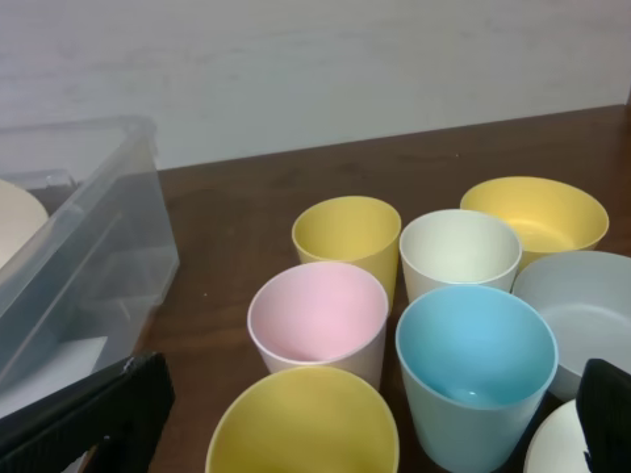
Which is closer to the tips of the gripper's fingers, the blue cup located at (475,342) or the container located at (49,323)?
blue cup
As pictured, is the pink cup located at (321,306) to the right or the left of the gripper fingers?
left
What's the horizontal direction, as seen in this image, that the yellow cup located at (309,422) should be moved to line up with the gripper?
right
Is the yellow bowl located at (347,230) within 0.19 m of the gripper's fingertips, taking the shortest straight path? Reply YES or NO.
NO
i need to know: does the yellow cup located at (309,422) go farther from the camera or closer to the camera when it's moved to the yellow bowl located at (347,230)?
farther
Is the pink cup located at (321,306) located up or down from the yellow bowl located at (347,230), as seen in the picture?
down
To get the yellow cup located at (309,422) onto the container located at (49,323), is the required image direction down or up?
up
